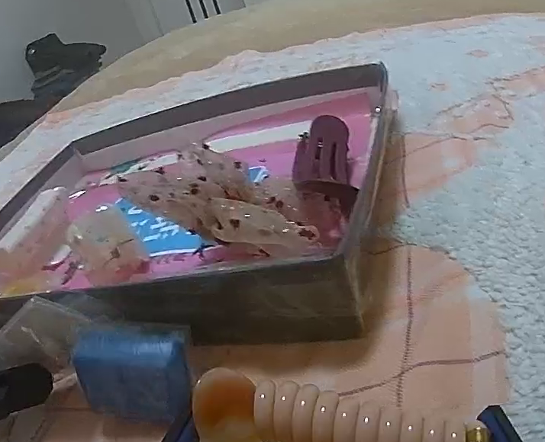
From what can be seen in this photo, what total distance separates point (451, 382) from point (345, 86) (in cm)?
25.9

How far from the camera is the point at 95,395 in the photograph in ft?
0.537

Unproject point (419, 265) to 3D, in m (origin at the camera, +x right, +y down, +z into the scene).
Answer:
(0.061, 0.018, 0.189)

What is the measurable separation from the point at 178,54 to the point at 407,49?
2.196 feet

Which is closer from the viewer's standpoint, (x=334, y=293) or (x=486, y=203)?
(x=334, y=293)

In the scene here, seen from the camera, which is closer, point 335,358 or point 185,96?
point 335,358

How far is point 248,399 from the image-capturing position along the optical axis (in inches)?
4.22

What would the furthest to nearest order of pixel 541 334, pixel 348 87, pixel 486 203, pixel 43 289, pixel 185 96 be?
pixel 185 96 > pixel 348 87 > pixel 43 289 > pixel 486 203 > pixel 541 334

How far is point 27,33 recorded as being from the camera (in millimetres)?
2251

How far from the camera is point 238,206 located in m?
0.209

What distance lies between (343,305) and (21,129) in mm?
1861

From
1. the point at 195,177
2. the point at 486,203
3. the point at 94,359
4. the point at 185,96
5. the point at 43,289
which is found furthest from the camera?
the point at 185,96

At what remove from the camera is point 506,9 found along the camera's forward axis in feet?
1.984

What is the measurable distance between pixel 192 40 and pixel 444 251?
1.129 meters

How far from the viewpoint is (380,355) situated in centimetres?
15.7

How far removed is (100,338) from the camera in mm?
165

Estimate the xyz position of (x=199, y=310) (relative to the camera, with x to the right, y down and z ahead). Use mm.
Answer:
(-29, 34, 178)

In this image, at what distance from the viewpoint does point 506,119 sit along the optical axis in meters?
0.271

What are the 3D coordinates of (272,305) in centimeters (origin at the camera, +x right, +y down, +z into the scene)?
(0.0, 3.0, 16.9)

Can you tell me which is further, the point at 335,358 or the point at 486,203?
the point at 486,203

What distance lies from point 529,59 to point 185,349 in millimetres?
377

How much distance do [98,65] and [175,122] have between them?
2.368 metres

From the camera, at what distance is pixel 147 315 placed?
0.610ft
